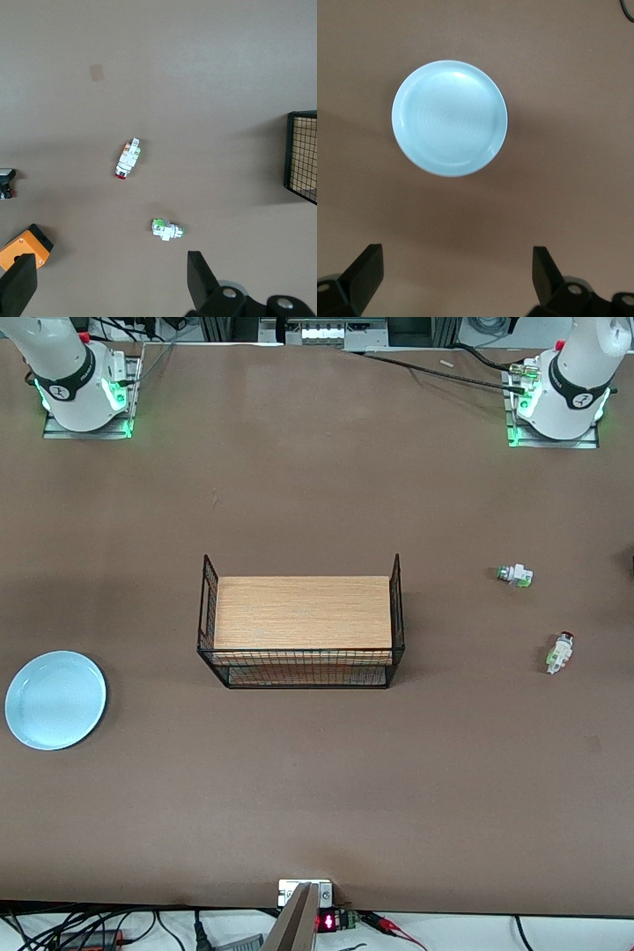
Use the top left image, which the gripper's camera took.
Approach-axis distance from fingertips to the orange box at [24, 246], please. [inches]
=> Approximately 12.7 in.
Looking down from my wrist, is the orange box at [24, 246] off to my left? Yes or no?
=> Yes.
